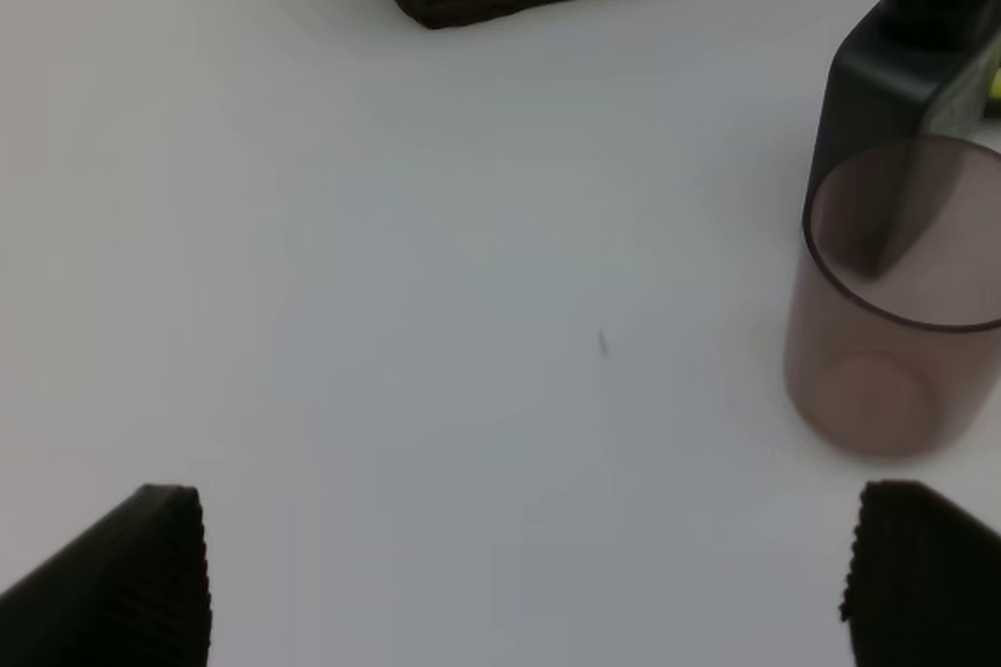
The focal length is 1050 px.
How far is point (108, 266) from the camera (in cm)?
43.5
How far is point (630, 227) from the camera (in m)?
0.428
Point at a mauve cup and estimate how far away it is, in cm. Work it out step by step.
Position in the image: (918, 289)
Edges: (896, 454), (940, 136)
Size in pixels = sqrt((940 - 896)^2 + (454 - 136)^2) = 321 px
True size: about 10.6 cm
Distance from the camera = focal length * true size / size in pixels = 1050 * 10.6 / 321 = 34.7 cm
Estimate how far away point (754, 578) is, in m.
0.342
